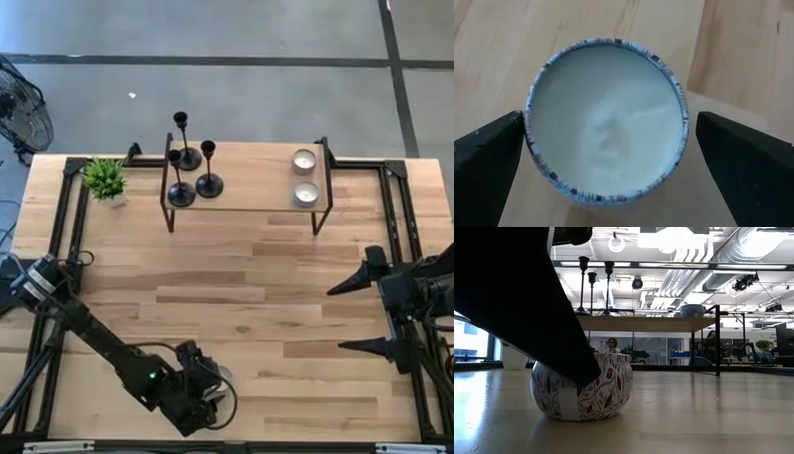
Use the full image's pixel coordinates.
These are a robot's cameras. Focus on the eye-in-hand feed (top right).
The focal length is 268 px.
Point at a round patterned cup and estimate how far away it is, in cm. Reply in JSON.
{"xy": [604, 120], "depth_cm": 10.5}
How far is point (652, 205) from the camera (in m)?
0.12
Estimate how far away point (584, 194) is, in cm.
9.2
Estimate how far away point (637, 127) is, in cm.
10.5
